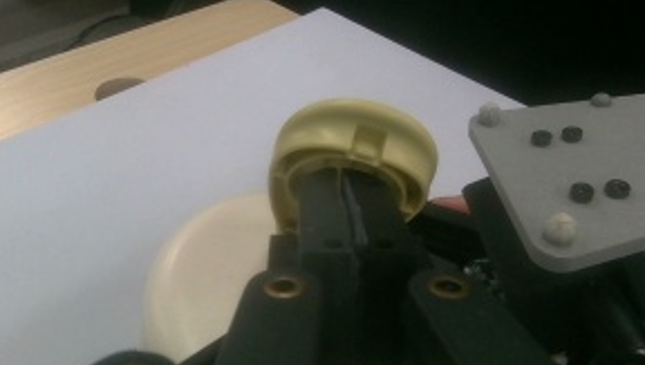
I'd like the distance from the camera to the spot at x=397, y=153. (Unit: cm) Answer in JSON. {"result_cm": 10.5}
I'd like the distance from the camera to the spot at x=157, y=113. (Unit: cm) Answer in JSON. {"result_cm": 34.2}
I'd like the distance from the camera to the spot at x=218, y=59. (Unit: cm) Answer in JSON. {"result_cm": 41.1}
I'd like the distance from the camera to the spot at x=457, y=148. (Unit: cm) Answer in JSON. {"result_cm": 39.0}
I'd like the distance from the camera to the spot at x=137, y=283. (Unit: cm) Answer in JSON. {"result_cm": 24.2}
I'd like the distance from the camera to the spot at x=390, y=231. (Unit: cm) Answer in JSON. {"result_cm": 8.5}
